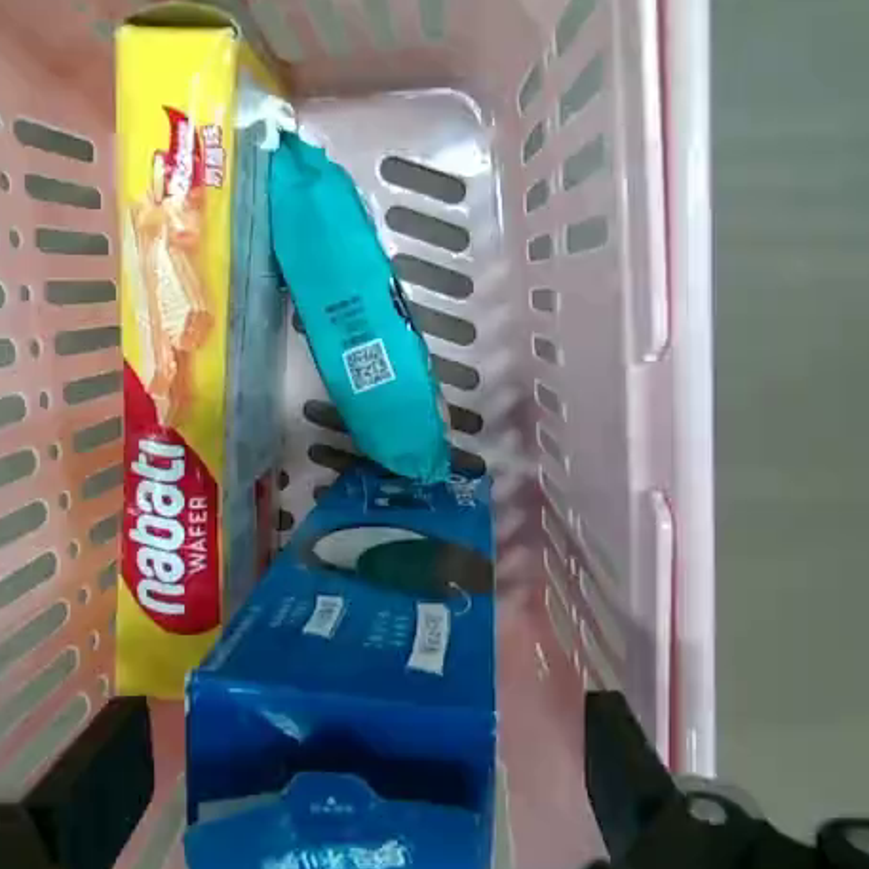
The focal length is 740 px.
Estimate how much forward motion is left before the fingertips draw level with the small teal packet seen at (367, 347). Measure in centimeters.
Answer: 10.3 centimeters
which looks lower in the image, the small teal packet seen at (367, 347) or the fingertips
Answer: the fingertips
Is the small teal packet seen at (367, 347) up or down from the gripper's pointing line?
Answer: up
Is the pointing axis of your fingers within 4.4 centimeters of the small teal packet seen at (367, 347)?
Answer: no
